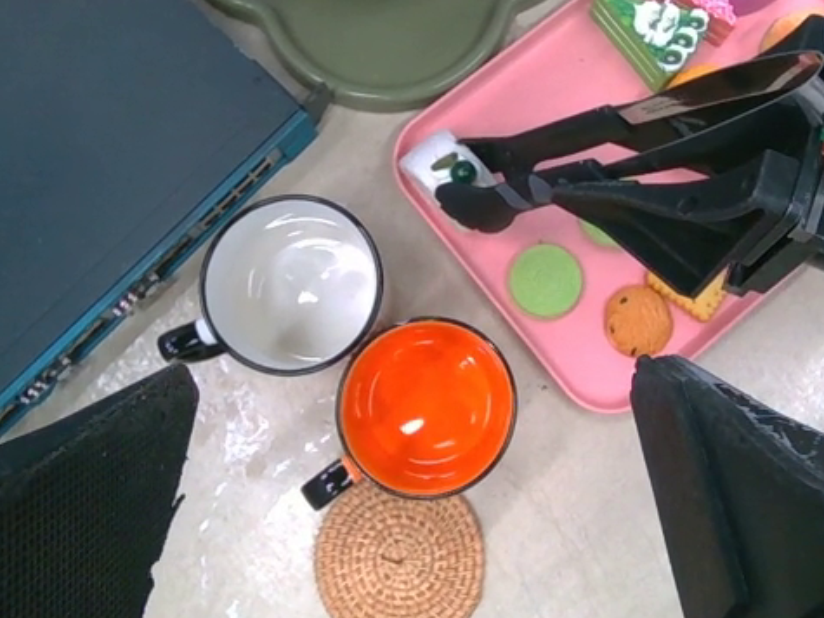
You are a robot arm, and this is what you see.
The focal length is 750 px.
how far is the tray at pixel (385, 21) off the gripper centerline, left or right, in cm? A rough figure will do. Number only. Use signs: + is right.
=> -4
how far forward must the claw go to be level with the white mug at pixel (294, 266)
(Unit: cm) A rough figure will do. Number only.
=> 16
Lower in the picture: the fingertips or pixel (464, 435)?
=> pixel (464, 435)
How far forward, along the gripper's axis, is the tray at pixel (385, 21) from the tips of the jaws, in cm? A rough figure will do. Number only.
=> 35
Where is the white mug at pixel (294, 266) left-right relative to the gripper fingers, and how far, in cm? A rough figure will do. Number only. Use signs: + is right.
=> -8
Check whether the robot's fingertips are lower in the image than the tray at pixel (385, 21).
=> yes
